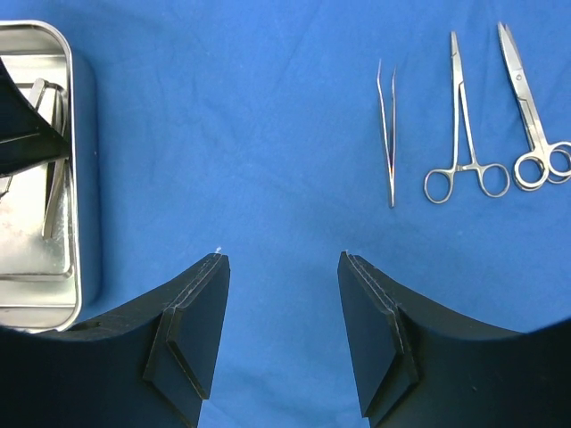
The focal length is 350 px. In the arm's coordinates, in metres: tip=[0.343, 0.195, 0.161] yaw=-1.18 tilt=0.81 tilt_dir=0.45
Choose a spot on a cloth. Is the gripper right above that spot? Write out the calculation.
Cloth: pixel (241, 146)
Spot straight below the gripper: (289, 224)
Error right in the picture: about -0.041 m
Error up in the picture: about 0.066 m
Picture right, in the arm's axes = (cos(yaw), sin(yaw)) = (cos(-1.18), sin(-1.18)) = (0.381, -0.925)
Picture up, in the arm's axes = (-sin(yaw), cos(yaw)) = (0.925, 0.381)
Move = error right * picture right + error up * picture up = -0.041 * (0.381, -0.925) + 0.066 * (0.925, 0.381) = (0.045, 0.063) m
New position = tip + move = (0.343, 0.195) + (0.045, 0.063) = (0.388, 0.258) m
Length of the move = sqrt(0.045^2 + 0.063^2) = 0.077 m
Lined up (within 0.02 m)? 0.077 >= 0.02, so no
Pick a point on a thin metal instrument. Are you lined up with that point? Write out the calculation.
Thin metal instrument: pixel (459, 88)
Spot straight below the gripper: (289, 224)
Error right in the picture: about 0.139 m
Error up in the picture: about 0.114 m
Picture right, in the arm's axes = (cos(yaw), sin(yaw)) = (cos(-1.18), sin(-1.18)) = (0.381, -0.925)
Picture up, in the arm's axes = (-sin(yaw), cos(yaw)) = (0.925, 0.381)
Move = error right * picture right + error up * picture up = 0.139 * (0.381, -0.925) + 0.114 * (0.925, 0.381) = (0.158, -0.085) m
New position = tip + move = (0.343, 0.195) + (0.158, -0.085) = (0.501, 0.110) m
Length of the move = sqrt(0.158^2 + (-0.085)^2) = 0.179 m
Lined up (within 0.02 m)? 0.179 >= 0.02, so no
